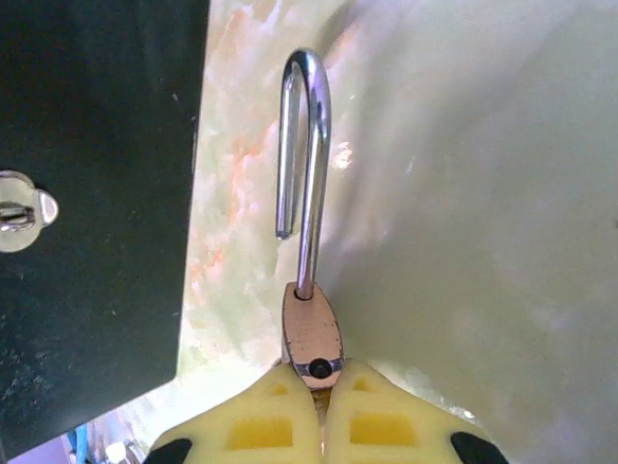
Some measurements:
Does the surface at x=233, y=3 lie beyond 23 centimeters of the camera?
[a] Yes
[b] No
b
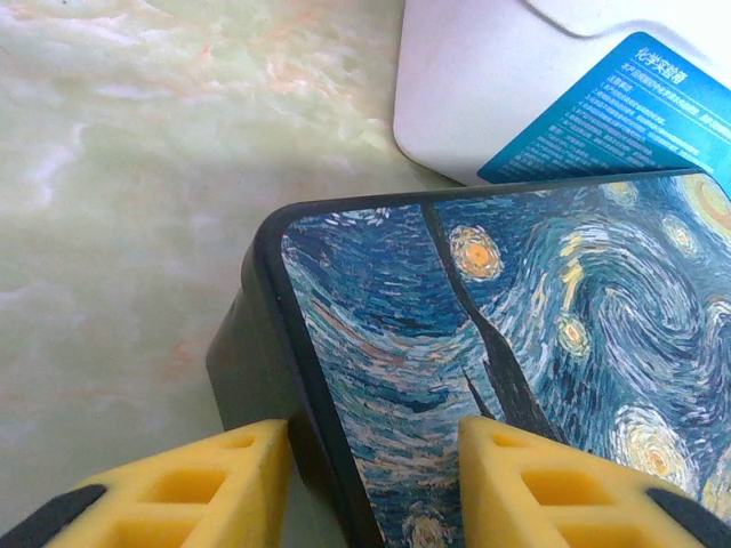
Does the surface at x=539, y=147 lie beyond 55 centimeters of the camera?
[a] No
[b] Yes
a
